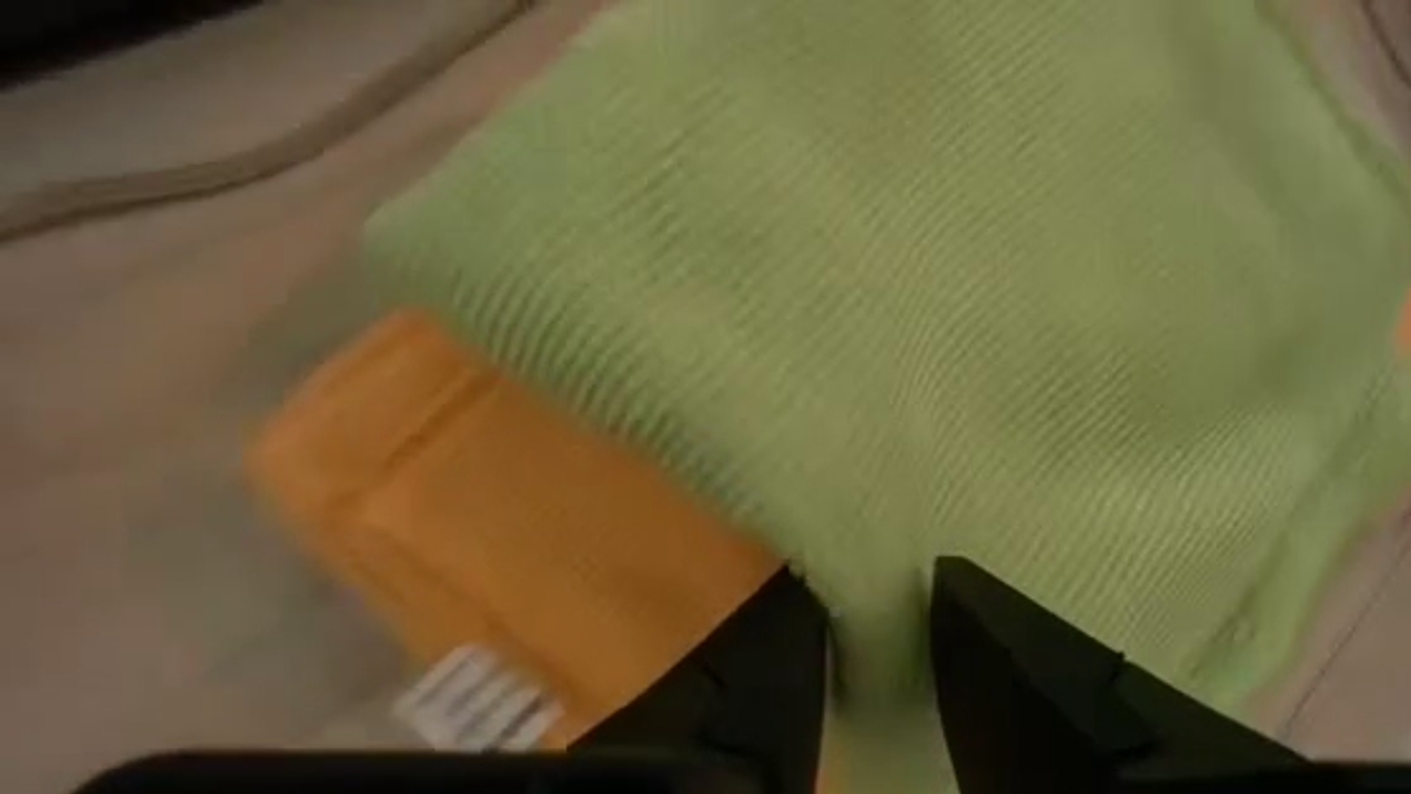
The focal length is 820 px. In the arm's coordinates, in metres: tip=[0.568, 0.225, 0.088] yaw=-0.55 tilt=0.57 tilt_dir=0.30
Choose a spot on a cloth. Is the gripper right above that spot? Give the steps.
Cloth: pixel (509, 532)
Where the gripper would land: (717, 570)
Offset right in the image ≈ -0.047 m
Offset up in the image ≈ 0.009 m
Image right, in the arm's axes = (cos(yaw), sin(yaw)) = (cos(-0.55), sin(-0.55)) = (0.853, -0.523)
Image up, in the arm's axes = (-sin(yaw), cos(yaw)) = (0.523, 0.853)
Move = offset right × image right + offset up × image up = -0.047 × (0.853, -0.523) + 0.009 × (0.523, 0.853) = (-0.035, 0.032) m
Target = tip + move = (0.568, 0.225) + (-0.035, 0.032) = (0.533, 0.257) m
Distance to move = √((-0.035)² + 0.032²) = 0.047 m
Lined up (within 0.02 m)? 0.047 ≥ 0.02, so no
